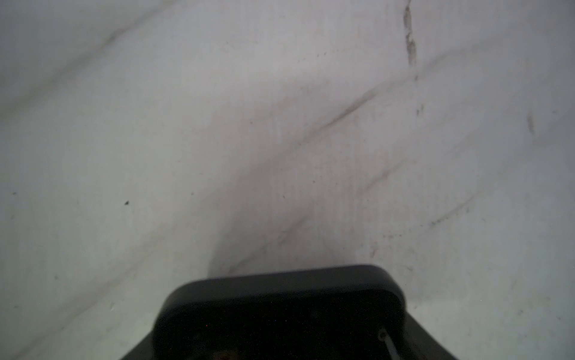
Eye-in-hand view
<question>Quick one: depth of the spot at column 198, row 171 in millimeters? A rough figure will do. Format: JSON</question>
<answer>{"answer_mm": 98}</answer>
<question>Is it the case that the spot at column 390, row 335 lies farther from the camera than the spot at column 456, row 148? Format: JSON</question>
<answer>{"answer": false}</answer>
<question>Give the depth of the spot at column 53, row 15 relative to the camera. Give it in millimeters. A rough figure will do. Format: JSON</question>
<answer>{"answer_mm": 95}</answer>
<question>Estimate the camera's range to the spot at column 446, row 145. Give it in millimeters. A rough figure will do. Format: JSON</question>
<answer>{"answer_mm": 104}</answer>
